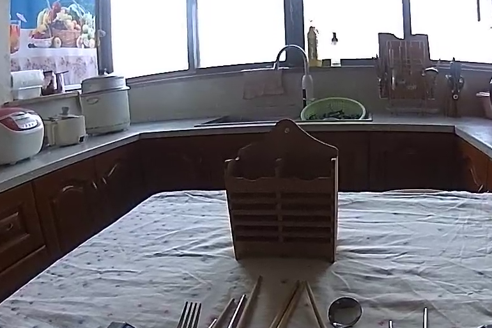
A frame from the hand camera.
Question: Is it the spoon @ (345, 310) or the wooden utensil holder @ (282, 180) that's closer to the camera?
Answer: Pretty sure it's the spoon.

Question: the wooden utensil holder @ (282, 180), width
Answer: Around 0.148 m, I'd say.

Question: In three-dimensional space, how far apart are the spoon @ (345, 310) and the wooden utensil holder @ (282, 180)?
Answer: ~0.193 m

